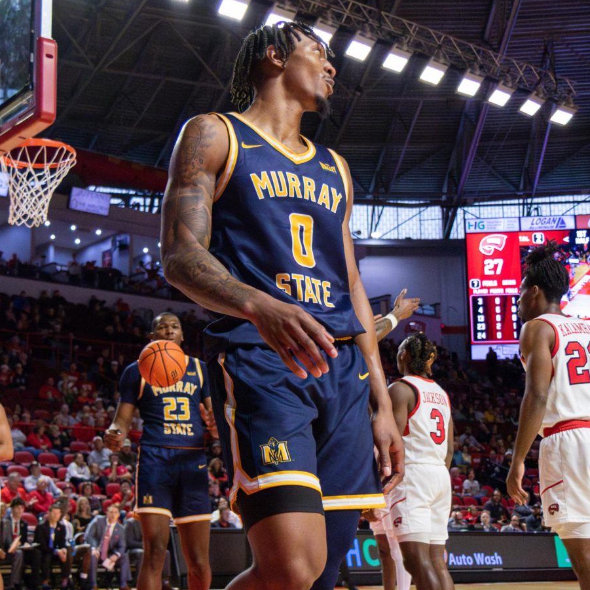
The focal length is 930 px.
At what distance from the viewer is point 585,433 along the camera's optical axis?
472 cm

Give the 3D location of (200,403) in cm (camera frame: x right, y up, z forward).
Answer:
(-63, -73, 621)

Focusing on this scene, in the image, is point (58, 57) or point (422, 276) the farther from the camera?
point (422, 276)

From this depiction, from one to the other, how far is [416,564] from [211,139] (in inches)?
147

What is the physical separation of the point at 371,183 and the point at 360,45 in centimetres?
1237

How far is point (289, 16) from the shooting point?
18.6 meters

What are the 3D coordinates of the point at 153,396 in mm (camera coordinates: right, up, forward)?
(-917, -658, 6043)

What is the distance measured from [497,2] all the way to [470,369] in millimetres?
12905

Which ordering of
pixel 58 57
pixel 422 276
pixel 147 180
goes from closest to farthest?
pixel 58 57
pixel 147 180
pixel 422 276

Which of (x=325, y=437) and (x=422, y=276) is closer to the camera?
(x=325, y=437)

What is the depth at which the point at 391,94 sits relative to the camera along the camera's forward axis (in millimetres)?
27024

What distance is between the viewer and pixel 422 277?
34488 millimetres

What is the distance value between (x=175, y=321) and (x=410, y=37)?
15051mm

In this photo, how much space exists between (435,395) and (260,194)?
13.0 feet

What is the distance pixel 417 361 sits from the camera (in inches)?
256

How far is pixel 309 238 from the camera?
2893mm

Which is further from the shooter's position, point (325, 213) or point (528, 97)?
point (528, 97)

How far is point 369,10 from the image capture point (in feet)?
62.6

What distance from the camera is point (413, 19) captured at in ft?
78.6

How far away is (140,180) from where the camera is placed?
28.0 metres

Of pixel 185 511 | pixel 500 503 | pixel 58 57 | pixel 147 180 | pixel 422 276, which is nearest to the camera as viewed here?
pixel 185 511

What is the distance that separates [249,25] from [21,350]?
9621mm

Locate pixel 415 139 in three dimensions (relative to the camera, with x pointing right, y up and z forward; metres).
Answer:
(3.90, 5.02, 30.00)
